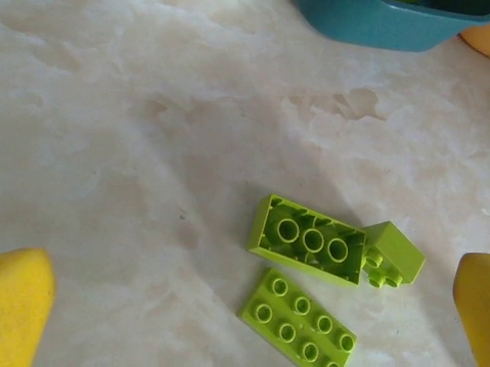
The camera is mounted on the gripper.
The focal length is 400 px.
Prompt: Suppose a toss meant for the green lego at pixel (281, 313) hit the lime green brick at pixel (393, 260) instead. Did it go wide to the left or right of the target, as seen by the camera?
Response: Right.

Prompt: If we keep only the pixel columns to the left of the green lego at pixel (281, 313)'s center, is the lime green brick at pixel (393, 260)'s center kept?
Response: No.

